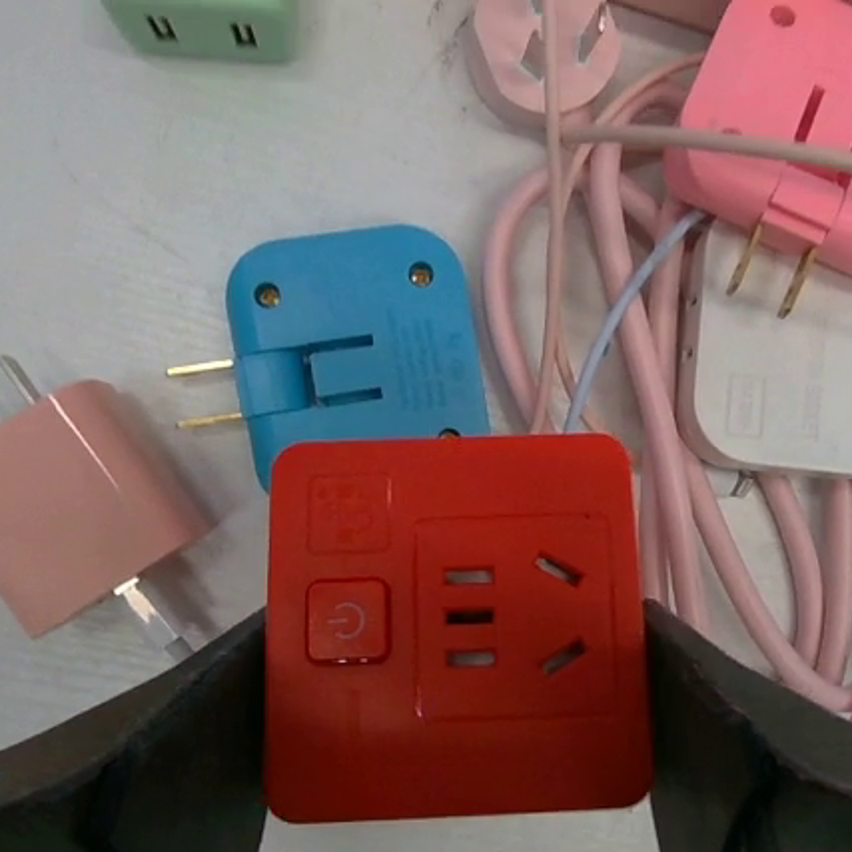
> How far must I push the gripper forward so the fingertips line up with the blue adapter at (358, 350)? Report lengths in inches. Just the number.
2.5
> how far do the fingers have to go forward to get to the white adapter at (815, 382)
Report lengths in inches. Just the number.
2.3
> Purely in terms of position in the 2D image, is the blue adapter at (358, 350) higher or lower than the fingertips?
higher
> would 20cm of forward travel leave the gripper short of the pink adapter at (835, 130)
nope
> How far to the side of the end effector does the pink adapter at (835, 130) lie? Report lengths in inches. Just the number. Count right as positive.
3.2
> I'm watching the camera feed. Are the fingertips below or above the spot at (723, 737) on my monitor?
above
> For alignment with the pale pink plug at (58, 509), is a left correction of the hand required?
yep
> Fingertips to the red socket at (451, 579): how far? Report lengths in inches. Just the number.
1.3
